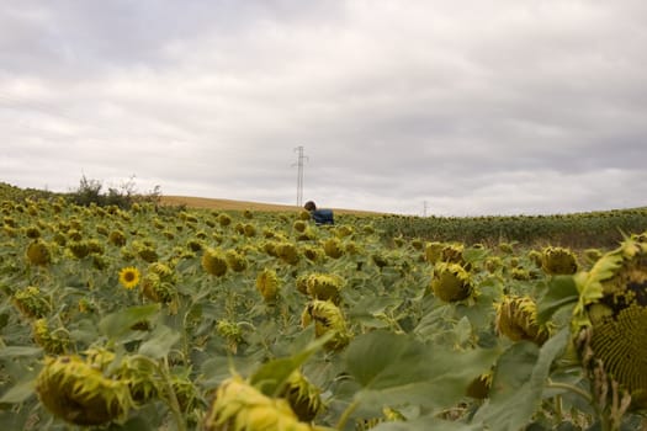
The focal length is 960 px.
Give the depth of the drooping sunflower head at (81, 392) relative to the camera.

158 centimeters

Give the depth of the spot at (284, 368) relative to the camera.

131 centimeters

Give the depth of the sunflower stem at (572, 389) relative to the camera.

162 centimeters

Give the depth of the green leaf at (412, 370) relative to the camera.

154 centimeters

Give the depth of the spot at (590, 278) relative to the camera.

156 centimeters

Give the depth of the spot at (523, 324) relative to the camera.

207 centimeters

